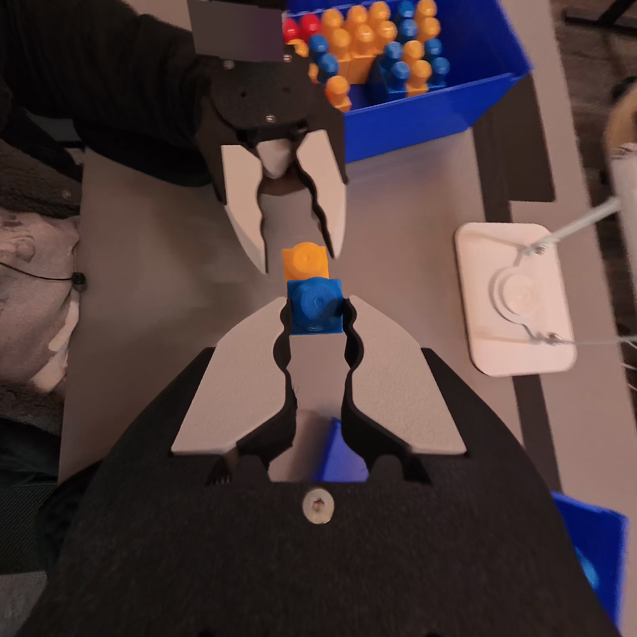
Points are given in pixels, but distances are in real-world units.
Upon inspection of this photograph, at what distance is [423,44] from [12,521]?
805mm

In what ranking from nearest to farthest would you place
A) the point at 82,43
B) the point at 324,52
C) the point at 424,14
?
the point at 82,43
the point at 324,52
the point at 424,14

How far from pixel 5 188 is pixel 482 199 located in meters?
0.578

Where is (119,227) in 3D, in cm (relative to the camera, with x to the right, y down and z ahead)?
(-24.7, -11.4, 33.3)

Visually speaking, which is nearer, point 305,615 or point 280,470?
point 305,615

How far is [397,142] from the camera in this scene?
1.256 feet

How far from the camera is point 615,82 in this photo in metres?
1.535

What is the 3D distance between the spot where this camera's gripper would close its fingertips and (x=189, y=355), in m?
0.242

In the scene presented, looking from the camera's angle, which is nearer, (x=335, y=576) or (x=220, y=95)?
(x=335, y=576)

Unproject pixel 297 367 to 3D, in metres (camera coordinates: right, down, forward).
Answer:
(-0.026, 0.062, 0.338)

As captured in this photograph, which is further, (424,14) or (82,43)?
(424,14)

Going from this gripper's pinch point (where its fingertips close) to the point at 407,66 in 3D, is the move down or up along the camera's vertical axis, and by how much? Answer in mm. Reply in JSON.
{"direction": "up", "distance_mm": 328}

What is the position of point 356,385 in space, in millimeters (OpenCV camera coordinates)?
(11, 20, 79)

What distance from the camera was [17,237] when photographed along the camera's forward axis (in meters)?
0.258

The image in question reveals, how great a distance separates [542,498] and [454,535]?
0.94 inches

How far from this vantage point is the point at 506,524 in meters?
0.051

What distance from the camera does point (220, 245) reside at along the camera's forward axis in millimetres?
348

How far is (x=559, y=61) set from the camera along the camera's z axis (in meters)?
0.488

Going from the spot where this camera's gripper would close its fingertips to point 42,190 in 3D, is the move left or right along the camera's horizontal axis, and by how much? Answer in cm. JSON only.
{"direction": "left", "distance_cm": 28.9}

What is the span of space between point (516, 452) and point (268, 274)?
1.058 feet

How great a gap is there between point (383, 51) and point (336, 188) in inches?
12.50

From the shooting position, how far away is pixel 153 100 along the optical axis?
268 millimetres

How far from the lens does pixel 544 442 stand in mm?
372

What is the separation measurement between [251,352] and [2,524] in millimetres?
450

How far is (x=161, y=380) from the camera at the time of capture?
1.029 ft

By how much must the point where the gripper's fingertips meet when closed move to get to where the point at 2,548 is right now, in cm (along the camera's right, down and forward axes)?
(-35.4, 26.5, 15.5)

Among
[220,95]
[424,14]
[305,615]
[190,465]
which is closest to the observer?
[305,615]
